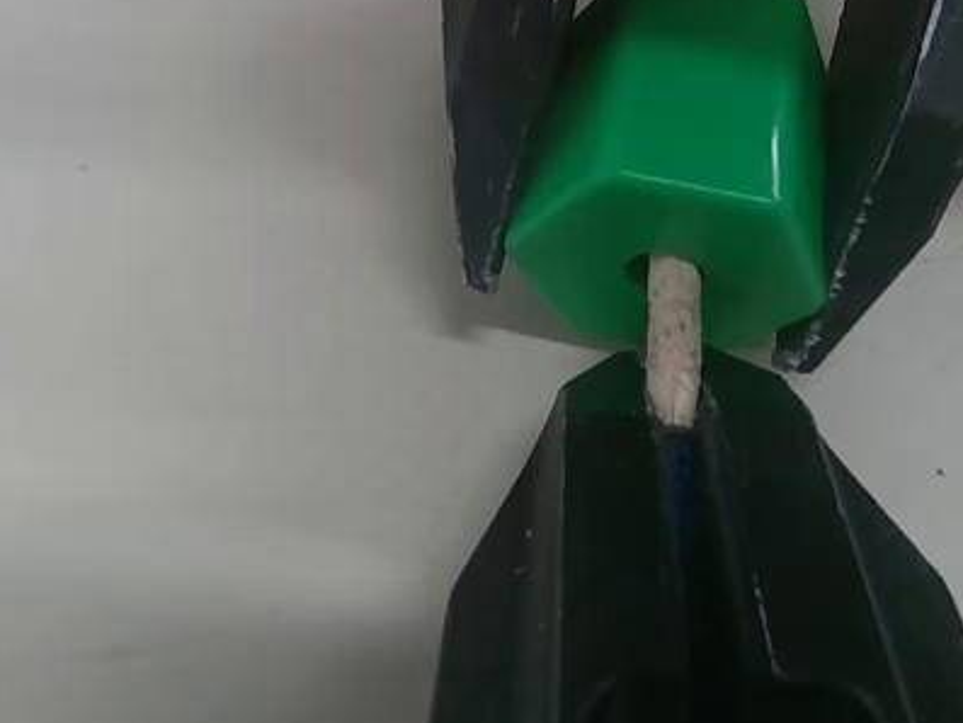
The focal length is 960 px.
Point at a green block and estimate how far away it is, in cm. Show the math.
Position in the image: (682, 149)
Opposite edges: (542, 142), (820, 163)
Size in pixels = sqrt((820 - 542)^2 + (163 - 142)^2) = 279 px
Physical size: about 2.6 cm
Distance = focal length * physical size / size in pixels = 960 * 2.6 / 279 = 8.9 cm
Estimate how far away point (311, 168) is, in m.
0.11
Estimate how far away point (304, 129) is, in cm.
11.7
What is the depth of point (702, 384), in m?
0.09
